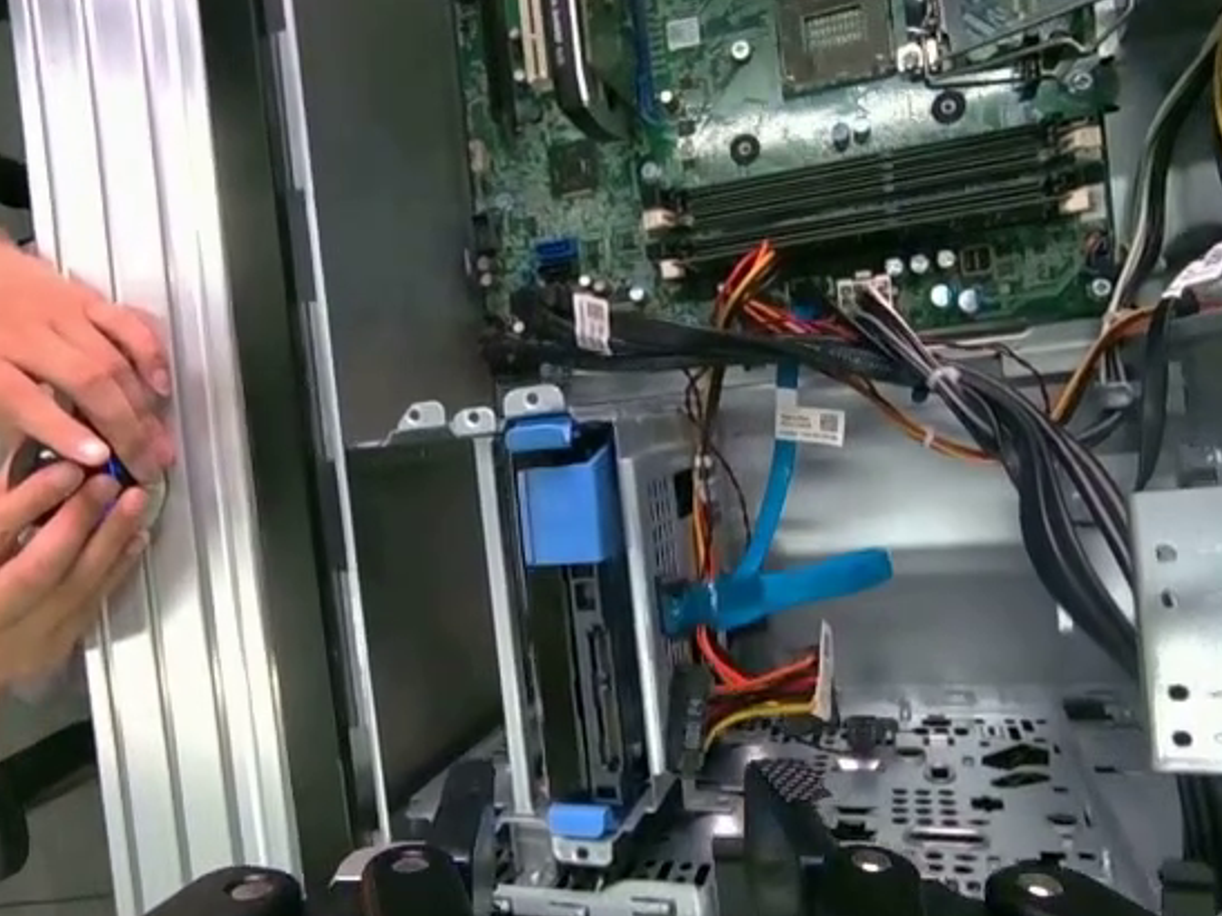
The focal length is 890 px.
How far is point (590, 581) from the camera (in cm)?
24.0
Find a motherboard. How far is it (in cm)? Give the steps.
Location: (872, 88)
Endpoints: (468, 120), (1100, 120)
Apparent size = 1100 - 468 = 632 px
Physical size: about 24.5 cm
Depth = focal length * physical size / apparent size = 890 * 24.5 / 632 = 34.5 cm
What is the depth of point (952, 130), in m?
0.323
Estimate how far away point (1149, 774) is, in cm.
27.8
